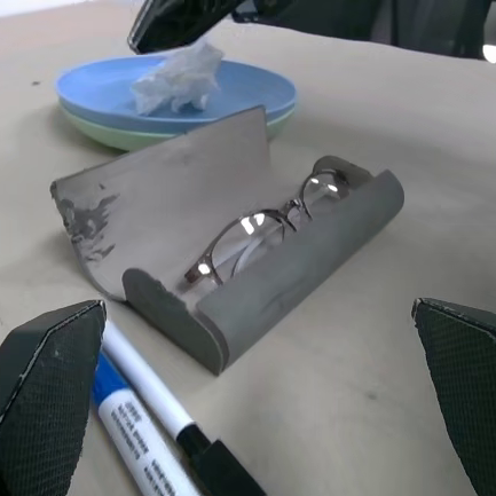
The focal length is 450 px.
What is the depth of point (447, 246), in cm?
23.5
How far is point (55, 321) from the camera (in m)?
0.081
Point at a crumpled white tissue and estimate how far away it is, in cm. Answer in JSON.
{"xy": [176, 80], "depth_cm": 31.9}
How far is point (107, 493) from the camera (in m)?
0.124
